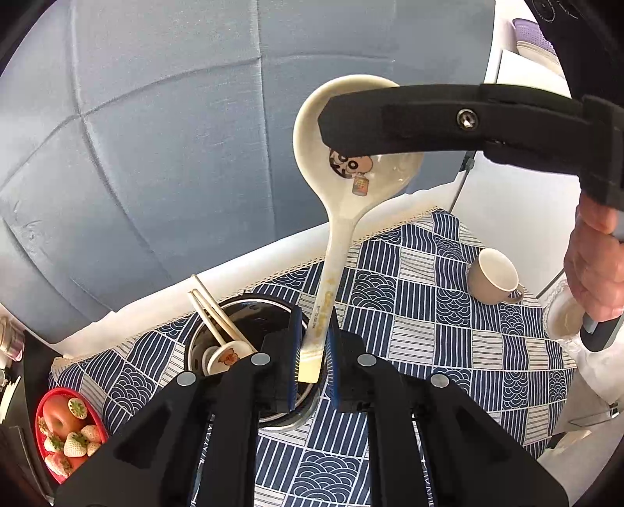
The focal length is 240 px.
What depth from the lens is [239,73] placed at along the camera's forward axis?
200 millimetres

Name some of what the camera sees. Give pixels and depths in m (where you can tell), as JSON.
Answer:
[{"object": "beige mug", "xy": [493, 281]}, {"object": "dark utensil cup", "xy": [242, 312], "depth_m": 0.193}, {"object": "white ceramic spoon", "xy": [343, 218], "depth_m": 0.086}]

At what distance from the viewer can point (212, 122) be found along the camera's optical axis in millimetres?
227

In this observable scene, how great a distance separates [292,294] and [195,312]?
0.159m

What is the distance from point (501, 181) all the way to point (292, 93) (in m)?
0.671

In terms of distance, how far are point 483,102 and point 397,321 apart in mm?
351

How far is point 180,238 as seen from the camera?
0.314 meters

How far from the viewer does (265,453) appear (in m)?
0.218

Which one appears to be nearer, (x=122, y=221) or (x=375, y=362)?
(x=375, y=362)

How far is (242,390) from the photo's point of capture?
0.203ft

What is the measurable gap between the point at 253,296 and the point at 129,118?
0.228 meters

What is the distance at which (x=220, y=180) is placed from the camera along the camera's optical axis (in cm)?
28.8

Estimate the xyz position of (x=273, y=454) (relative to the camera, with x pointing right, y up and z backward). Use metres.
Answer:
(-0.047, -0.249, -0.219)

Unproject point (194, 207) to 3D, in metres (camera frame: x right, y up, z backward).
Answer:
(-0.157, 0.062, -0.292)

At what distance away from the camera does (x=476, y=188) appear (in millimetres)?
639

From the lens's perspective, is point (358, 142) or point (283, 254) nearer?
point (358, 142)

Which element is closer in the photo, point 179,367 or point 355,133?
point 355,133

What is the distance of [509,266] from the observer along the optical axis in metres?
0.342
